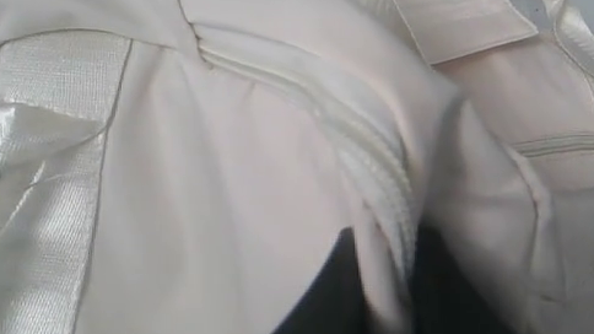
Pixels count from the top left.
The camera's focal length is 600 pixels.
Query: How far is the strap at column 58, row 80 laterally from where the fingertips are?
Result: Left 110 mm
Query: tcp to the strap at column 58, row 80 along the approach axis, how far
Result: 95 mm
